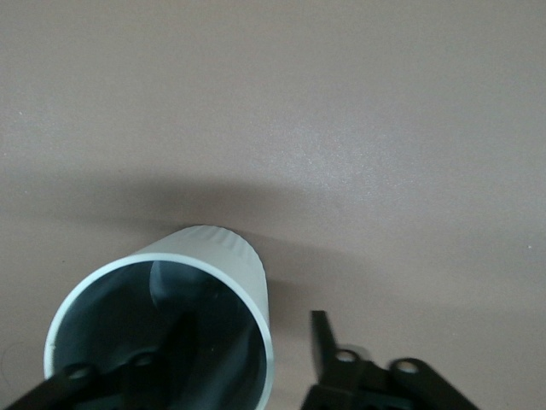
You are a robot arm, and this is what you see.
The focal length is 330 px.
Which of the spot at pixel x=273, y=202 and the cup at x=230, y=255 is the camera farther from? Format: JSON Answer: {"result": "spot at pixel x=273, y=202"}
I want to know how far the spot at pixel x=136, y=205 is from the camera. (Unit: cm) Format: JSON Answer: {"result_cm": 20.7}
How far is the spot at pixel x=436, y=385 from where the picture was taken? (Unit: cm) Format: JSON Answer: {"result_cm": 9.6}
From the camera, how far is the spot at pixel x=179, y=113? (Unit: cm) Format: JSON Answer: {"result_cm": 20.2}
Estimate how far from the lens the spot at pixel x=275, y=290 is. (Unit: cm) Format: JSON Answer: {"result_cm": 21.3}
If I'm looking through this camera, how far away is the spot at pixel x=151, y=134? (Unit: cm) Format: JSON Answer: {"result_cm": 20.3}
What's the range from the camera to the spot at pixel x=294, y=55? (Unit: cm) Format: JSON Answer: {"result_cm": 20.0}
